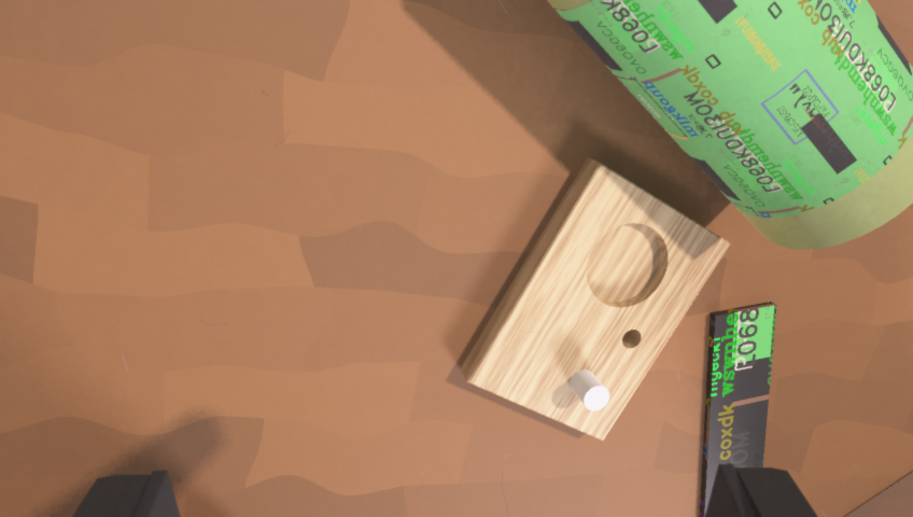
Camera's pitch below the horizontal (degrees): 66°
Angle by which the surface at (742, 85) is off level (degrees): 32°
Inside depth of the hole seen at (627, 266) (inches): 0.2 in
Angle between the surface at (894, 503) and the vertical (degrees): 0°
